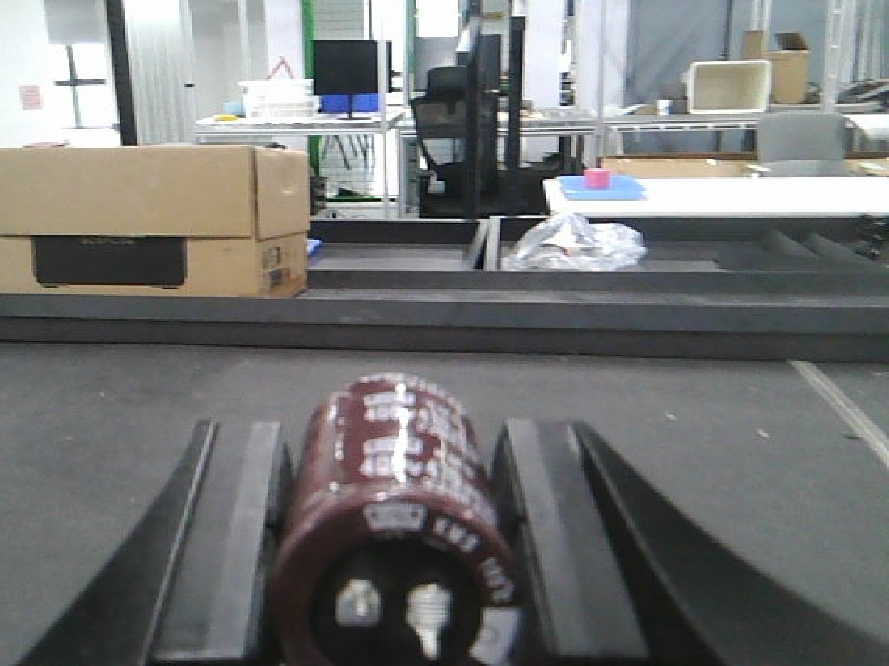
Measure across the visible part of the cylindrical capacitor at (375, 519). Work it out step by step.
Physical size ≈ 2.5 cm
Opposite edges: (285, 519), (497, 519)
Apparent size = 497 - 285 = 212 px
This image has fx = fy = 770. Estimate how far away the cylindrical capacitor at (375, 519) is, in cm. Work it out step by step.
Depth = focal length · physical size / apparent size = 770 · 2.5 / 212 = 9.1 cm
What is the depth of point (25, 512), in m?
0.712
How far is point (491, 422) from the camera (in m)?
0.839
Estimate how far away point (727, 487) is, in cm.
70.5
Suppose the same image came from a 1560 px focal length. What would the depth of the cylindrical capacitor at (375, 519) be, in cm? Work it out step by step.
Depth = focal length · physical size / apparent size = 1560 · 2.5 / 212 = 18.4 cm
